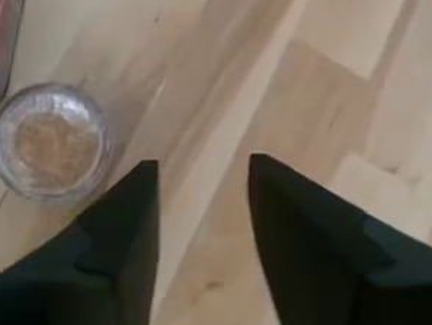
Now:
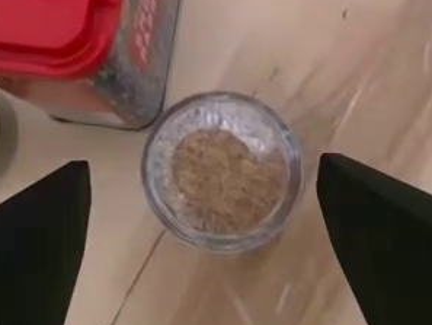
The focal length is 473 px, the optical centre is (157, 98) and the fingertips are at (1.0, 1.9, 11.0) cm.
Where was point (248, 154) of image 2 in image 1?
[71, 131]
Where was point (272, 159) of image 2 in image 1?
[89, 135]
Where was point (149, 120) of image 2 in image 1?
out of view
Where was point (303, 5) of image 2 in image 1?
[126, 9]
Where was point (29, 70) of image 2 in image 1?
out of view
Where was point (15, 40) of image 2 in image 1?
out of view
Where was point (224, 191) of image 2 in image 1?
[54, 159]
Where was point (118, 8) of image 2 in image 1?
out of view
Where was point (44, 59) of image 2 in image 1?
out of view
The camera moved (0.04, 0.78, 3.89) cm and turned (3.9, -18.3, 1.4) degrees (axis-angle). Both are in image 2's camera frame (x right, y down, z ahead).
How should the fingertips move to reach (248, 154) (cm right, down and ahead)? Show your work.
Same point in image 1: (71, 131)
Lens distortion: small
Corrected for the turn = (71, 131) rotated by (-3.9, 18.3, -1.4) degrees = (225, 164)
Parallax in x = 225 − 248 = -23 px
Pixels from centre = 225 − 157 = 68 px
Depth = (focal length × move right − pixels from centre × move ahead) / parallax = (473 × 0.04 − 68 × 3.89) / (-23) = (18.92 − 264.52) / (-23) = -245.6 / (-23) = 10.7 cm
Right of the camera = (x − centre x) × depth / focal length = (248 − 157) × 10.7 / 473 = 2.1 cm
Down from the camera = (y − centre y) × depth / focal length = (154 − 98) × 10.7 / 473 = 1.3 cm
Offset = (right, down, depth) − fingertips = (2.1, 1.3, 10.7) − (1.0, 1.9, 11.0) = (1.1, -0.6, -0.3) cm
If I closed now, would that point be between the fingertips? yes
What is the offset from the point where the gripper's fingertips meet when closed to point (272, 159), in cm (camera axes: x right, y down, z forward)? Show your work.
Same point in image 1: (89, 135)
Lens distortion: small
Corrected for the turn = (89, 135) rotated by (-3.9, 18.3, -1.4) degrees = (243, 168)
Parallax in x = 243 − 272 = -29 px
Pixels from centre = 243 − 157 = 86 px
Depth = (focal length × move right − pixels from centre × move ahead) / parallax = (473 × 0.04 − 86 × 3.89) / (-29) = (18.92 − 334.54) / (-29) = -315.62 / (-29) = 10.9 cm
Right of the camera = (x − centre x) × depth / focal length = (272 − 157) × 10.9 / 473 = 2.7 cm
Down from the camera = (y − centre y) × depth / focal length = (159 − 98) × 10.9 / 473 = 1.4 cm
Offset = (right, down, depth) − fingertips = (2.7, 1.4, 10.9) − (1.0, 1.9, 11.0) = (1.7, -0.5, -0.1) cm
If I closed now, would that point be between the fingertips? yes
